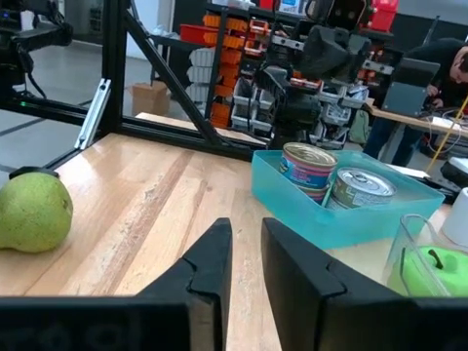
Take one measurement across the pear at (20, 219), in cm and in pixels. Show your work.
Actual size: about 7.4 cm
Edges: (18, 249), (24, 174)
Size in the image = sqrt((24 - 18)^2 + (249 - 174)^2) = 75 px
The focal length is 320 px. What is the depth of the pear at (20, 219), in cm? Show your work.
Distance = focal length * actual size / size in the image = 320 * 7.4 / 75 = 31.6 cm
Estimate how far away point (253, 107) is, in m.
2.214
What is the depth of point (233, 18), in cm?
237.2
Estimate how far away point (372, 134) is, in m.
2.418
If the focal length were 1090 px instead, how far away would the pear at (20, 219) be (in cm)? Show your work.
Distance = focal length * actual size / size in the image = 1090 * 7.4 / 75 = 107.5 cm
